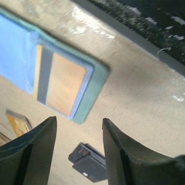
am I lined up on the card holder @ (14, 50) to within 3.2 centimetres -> nope
